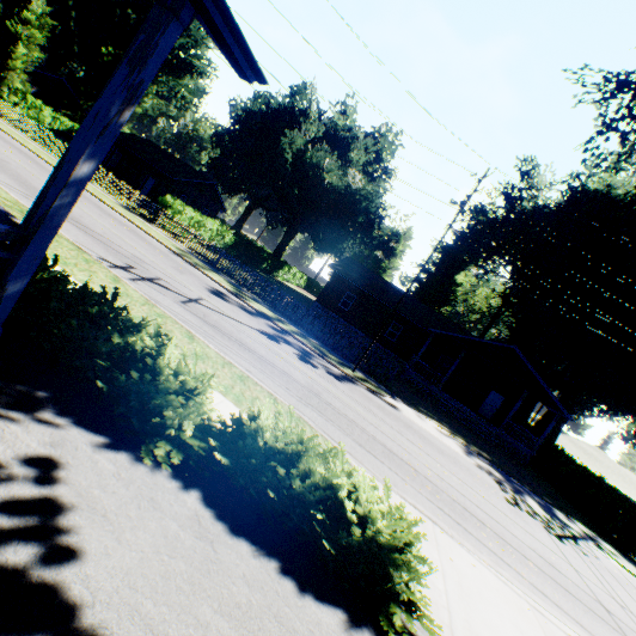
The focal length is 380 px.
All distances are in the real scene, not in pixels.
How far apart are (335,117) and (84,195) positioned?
116 feet

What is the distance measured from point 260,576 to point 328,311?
1247 inches

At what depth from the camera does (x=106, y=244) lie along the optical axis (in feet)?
43.5

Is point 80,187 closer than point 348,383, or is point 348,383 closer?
point 80,187

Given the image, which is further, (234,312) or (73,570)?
(234,312)

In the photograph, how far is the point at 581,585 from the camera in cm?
1112

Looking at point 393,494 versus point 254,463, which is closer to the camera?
point 254,463

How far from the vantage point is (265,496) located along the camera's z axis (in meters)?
5.48

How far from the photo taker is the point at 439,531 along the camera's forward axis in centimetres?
841

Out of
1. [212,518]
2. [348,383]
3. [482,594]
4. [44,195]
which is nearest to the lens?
[44,195]

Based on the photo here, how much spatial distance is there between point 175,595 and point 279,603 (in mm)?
1210

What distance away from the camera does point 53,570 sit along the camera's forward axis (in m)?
3.18

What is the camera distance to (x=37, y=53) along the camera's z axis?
28121mm

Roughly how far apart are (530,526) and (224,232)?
27443mm

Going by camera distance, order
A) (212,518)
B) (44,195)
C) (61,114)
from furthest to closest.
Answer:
(61,114) > (212,518) > (44,195)

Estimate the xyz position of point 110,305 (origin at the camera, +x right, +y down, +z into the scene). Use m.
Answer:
(-3.32, -0.22, 6.08)

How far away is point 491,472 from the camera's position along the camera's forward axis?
1770 cm

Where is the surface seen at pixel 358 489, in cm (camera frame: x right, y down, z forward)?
(59, 250, 581)

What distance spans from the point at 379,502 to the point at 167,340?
410 centimetres

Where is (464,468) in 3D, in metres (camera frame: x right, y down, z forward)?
(5.71, 5.80, 15.43)

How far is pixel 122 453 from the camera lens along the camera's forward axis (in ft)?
15.7

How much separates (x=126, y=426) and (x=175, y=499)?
1296mm

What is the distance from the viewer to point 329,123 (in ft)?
138
